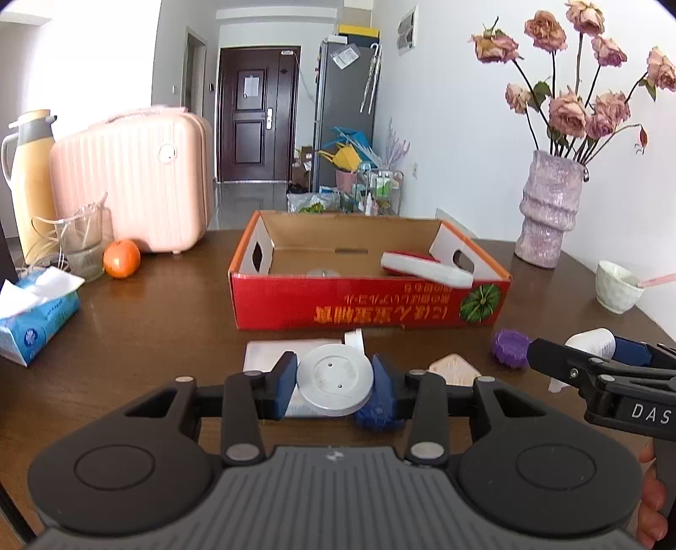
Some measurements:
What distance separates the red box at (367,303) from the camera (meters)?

Close to 0.335 meters.

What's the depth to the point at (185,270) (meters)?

Roughly 0.451 meters.

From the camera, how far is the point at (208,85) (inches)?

131.6 inches from the camera.

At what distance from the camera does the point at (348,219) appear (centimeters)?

The point at (348,219) sits about 52.2 centimeters away.

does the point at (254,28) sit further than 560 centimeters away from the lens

No.

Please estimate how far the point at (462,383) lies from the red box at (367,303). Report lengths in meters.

The distance is about 0.133 meters.

